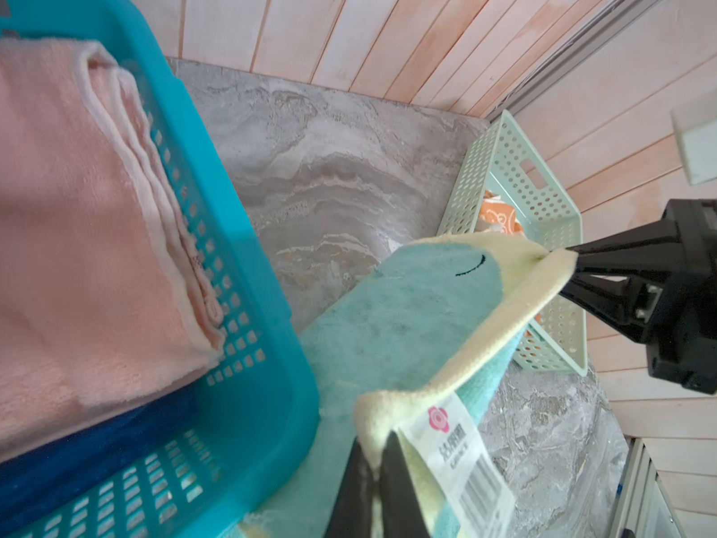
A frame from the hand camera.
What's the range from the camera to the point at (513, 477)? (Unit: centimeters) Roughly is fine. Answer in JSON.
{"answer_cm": 37}
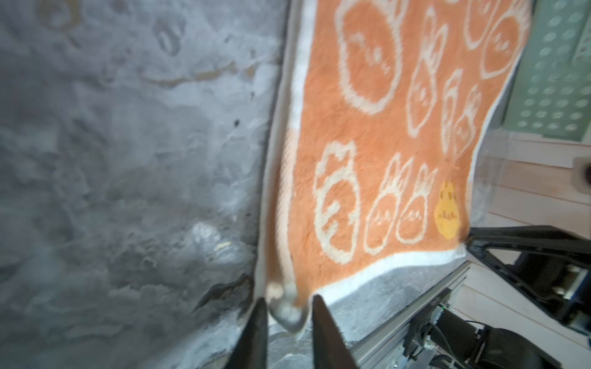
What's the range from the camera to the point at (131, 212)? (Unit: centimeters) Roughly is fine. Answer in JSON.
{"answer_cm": 6}
